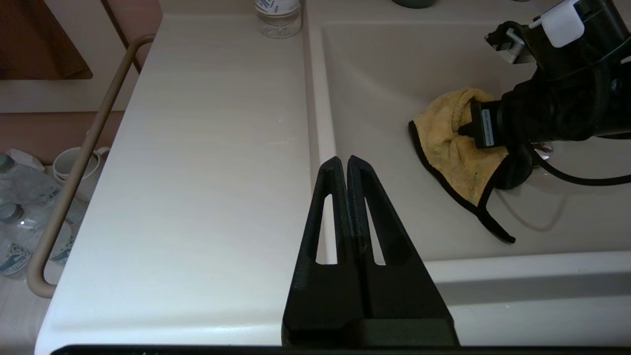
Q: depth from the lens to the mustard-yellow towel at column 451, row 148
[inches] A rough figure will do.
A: 15in
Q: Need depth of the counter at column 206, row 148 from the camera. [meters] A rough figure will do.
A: 0.35m
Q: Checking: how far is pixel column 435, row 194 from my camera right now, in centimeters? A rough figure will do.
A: 40cm
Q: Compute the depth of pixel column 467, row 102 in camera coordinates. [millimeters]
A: 390mm
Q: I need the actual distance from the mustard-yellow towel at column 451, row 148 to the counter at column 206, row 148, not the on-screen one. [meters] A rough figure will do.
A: 0.29m
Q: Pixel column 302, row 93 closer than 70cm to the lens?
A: yes
